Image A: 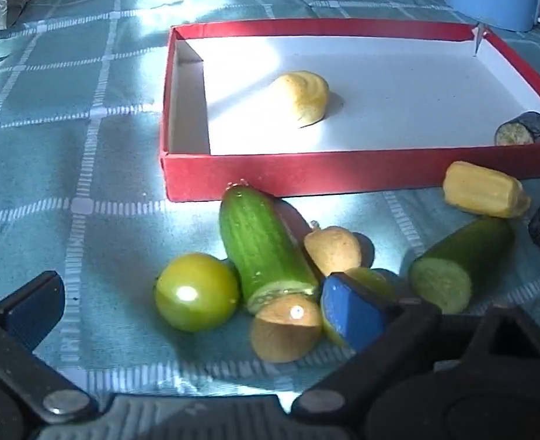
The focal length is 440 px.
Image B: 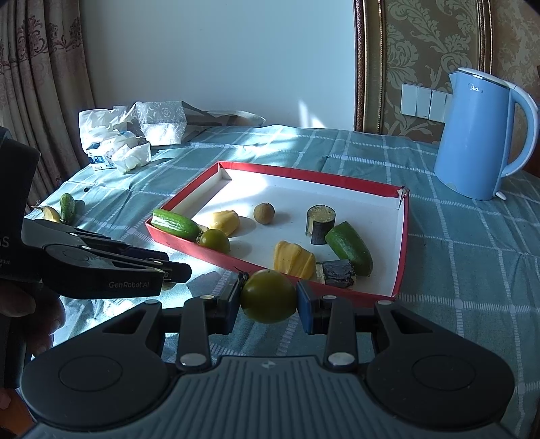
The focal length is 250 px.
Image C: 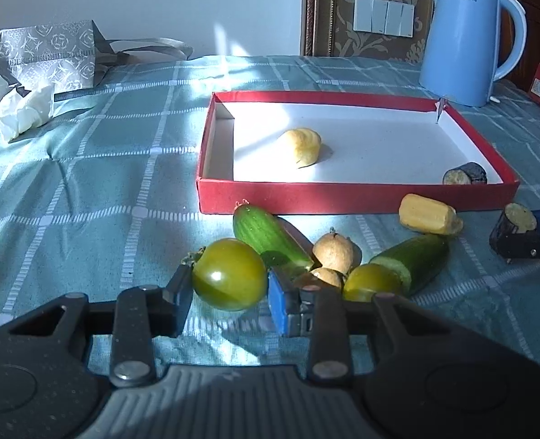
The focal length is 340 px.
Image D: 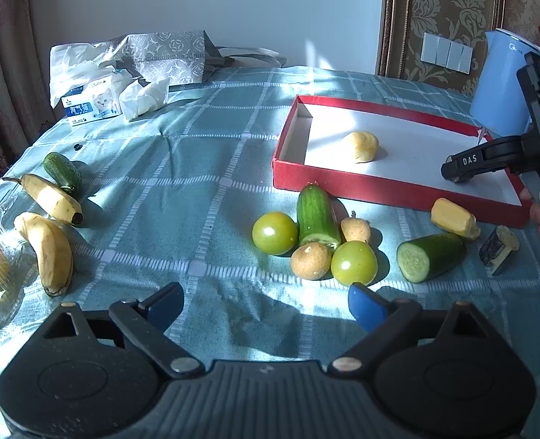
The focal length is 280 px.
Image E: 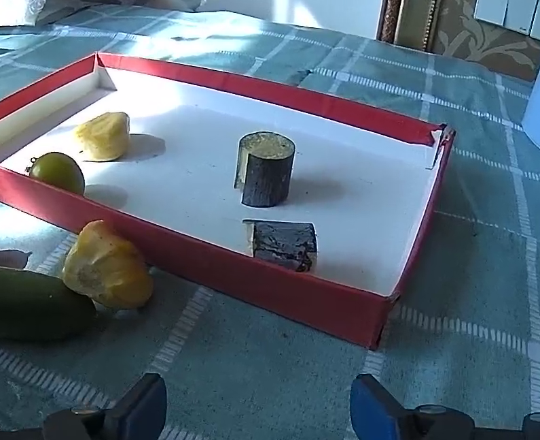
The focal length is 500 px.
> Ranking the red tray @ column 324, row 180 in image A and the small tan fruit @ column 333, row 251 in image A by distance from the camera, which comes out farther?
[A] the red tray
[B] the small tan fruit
[A] the red tray
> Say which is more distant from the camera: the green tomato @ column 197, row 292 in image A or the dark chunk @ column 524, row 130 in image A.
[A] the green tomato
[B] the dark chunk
[B] the dark chunk
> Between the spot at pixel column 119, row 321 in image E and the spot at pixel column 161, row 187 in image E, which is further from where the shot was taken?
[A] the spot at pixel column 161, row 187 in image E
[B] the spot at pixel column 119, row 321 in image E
[A] the spot at pixel column 161, row 187 in image E
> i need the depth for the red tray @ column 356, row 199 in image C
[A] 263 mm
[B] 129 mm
[A] 263 mm
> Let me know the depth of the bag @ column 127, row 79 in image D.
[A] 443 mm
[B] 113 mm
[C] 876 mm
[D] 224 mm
[A] 443 mm
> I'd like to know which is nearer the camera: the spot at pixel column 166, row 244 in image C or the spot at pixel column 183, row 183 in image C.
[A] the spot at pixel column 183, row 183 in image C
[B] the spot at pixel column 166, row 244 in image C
[B] the spot at pixel column 166, row 244 in image C
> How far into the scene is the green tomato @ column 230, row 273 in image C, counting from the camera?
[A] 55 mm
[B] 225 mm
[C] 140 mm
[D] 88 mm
[C] 140 mm
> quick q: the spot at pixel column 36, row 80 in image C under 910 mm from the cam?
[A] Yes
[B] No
[A] Yes
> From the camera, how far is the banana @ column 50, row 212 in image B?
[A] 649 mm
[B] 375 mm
[B] 375 mm
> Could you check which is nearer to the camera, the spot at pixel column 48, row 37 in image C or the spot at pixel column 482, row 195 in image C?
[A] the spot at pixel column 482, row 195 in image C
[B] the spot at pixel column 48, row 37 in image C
[A] the spot at pixel column 482, row 195 in image C
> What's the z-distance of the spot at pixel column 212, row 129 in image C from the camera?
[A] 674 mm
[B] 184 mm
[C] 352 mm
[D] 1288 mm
[C] 352 mm
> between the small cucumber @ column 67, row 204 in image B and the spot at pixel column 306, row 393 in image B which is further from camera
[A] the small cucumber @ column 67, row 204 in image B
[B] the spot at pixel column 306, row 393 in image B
[A] the small cucumber @ column 67, row 204 in image B
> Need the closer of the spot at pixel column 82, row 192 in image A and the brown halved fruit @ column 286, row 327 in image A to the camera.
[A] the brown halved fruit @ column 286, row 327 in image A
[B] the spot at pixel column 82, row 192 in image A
[A] the brown halved fruit @ column 286, row 327 in image A
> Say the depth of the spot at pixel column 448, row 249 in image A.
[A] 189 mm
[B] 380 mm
[A] 189 mm
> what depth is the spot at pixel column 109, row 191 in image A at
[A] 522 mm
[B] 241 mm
[B] 241 mm
